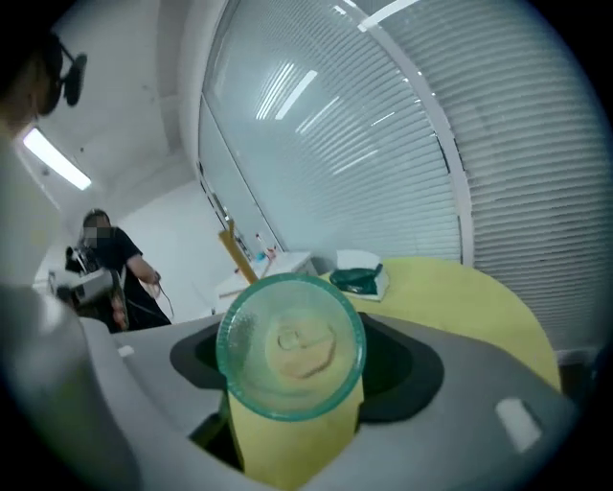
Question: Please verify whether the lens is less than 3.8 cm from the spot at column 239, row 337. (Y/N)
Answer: N

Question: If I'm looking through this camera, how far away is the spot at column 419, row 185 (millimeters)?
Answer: 333 mm

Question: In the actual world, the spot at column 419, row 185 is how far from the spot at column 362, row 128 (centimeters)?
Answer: 23.6 cm

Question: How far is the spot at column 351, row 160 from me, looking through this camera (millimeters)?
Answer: 442 mm

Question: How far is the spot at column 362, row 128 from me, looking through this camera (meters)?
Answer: 0.353 m

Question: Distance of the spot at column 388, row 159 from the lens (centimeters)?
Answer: 35.7 cm

